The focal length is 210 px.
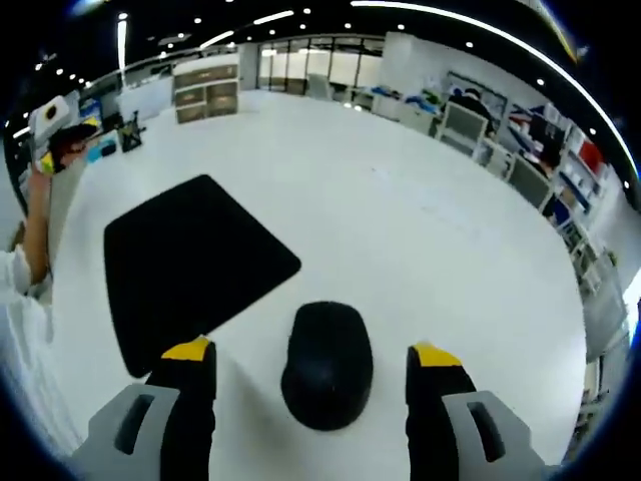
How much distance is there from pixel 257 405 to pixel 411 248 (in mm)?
230

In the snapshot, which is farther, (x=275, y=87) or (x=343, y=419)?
(x=275, y=87)

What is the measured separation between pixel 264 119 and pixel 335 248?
55.8 centimetres

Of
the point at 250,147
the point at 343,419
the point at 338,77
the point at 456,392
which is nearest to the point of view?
the point at 456,392

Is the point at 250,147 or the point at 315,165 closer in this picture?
the point at 315,165

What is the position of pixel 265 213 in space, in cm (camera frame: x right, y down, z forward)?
(-6.2, -4.3, 25.5)

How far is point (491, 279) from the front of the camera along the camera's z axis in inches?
8.64

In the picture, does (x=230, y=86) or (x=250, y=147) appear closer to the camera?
(x=250, y=147)

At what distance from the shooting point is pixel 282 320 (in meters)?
0.168

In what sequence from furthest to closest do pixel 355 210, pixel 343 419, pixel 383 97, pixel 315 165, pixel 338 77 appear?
1. pixel 338 77
2. pixel 383 97
3. pixel 315 165
4. pixel 355 210
5. pixel 343 419

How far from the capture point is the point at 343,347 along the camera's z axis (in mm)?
123

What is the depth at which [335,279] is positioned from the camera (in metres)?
0.201

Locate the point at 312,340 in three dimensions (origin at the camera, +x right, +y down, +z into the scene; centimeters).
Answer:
(-0.2, 5.9, 12.7)

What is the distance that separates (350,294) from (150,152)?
0.592 meters

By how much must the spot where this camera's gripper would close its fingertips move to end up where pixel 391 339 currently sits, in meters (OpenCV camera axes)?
(0.054, 0.023, 0.036)

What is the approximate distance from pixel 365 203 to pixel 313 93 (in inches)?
109.31

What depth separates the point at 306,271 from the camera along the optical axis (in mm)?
204

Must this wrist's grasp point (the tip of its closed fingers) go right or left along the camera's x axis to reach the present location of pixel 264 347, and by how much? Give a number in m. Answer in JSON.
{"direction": "left", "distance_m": 0.051}

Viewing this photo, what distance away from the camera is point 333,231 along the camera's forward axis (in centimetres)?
24.4

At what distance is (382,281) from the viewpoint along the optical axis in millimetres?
204

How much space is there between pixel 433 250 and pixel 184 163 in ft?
1.496

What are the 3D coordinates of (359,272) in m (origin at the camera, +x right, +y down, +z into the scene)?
(0.043, 0.024, 0.209)

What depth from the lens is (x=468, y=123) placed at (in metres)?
1.302

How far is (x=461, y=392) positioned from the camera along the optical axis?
0.055m

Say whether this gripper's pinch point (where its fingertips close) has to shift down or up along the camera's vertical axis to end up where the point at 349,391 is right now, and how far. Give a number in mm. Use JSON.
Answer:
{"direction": "down", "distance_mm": 29}

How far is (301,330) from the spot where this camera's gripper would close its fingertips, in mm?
22

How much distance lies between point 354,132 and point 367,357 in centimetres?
57.9
